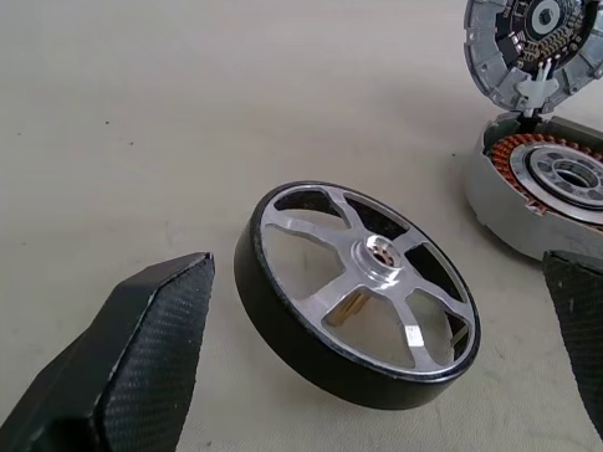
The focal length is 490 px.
Prompt: I'd like the distance from the camera to the motor housing near [572, 183]. Answer in millimetres. No need to be exact.
Response: 224mm.

Prompt: Estimate how far from the lens the spoked rotor near [356, 291] is. Answer in millimetres. No need to be exact.
Response: 148mm.

Prompt: Estimate depth: the point at [480, 251]. Answer in millimetres. No need to be exact.
Response: 209mm.

Prompt: does the camera sit more than 74mm from the point at [318, 416]
(yes/no)
Response: Yes.

Prompt: Report the depth value at the point at [474, 0]. Answer in millimetres. No need to be exact.
Response: 204mm.

Prompt: Please determine how far apart the motor housing near [572, 183] and the spoked rotor near [356, 291] are. Answer in millimetres. No need to be exact.
Response: 141mm.

Prompt: Estimate the extra distance from the camera to the point at [542, 20] compared with the point at [471, 344]. Answer in millimetres. No need to be exact.
Response: 73mm.

Prompt: Which is closer: the point at [333, 209], the point at [280, 328]?
Response: The point at [280, 328].

